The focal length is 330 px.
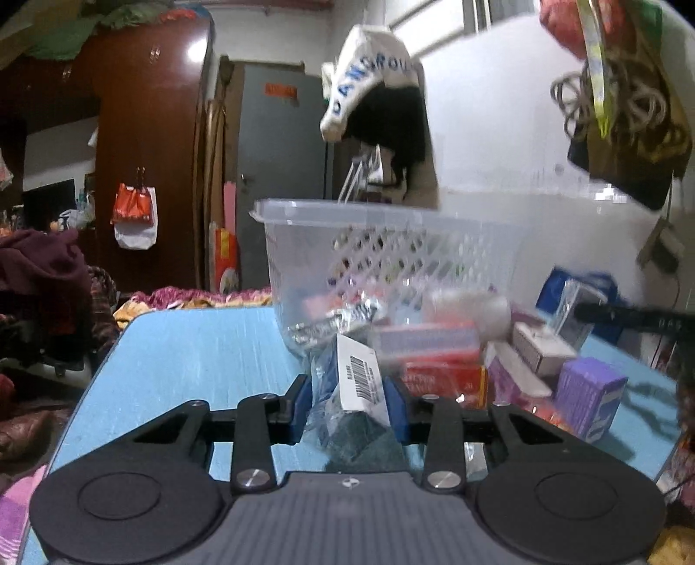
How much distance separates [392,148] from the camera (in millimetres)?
1254

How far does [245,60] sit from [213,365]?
3.071 metres

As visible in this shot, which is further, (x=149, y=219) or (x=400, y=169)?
(x=149, y=219)

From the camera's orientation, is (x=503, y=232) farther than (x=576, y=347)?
Yes

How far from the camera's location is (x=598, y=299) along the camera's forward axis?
0.214 metres

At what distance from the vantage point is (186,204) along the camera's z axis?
2004 millimetres

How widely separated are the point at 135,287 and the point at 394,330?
240.7cm

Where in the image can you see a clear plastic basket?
(348, 209)

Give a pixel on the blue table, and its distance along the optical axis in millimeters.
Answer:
[196,348], 275 millimeters

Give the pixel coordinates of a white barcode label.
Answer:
(363, 378)

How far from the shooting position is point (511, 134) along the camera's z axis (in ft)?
2.829

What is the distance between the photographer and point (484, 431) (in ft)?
0.290

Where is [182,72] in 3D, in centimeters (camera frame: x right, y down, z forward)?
(-118.2, -169.7, 163.2)

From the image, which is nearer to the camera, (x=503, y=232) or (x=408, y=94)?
(x=503, y=232)

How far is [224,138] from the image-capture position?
2311 millimetres

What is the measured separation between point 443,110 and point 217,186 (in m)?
1.885

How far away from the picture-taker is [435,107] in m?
1.196

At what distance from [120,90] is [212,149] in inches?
37.78

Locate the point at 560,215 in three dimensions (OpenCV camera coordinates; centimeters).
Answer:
(61.1, -26.7, 75.4)

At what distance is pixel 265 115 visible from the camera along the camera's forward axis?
7.390 feet
